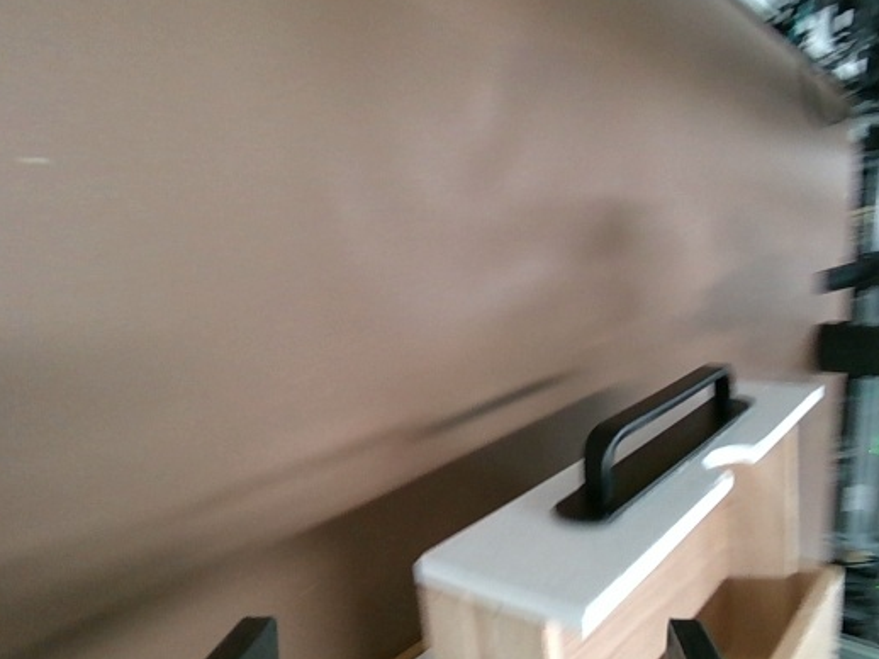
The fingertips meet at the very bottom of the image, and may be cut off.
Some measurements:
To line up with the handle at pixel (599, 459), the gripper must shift right.
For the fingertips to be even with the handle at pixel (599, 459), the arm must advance 0.148 meters.
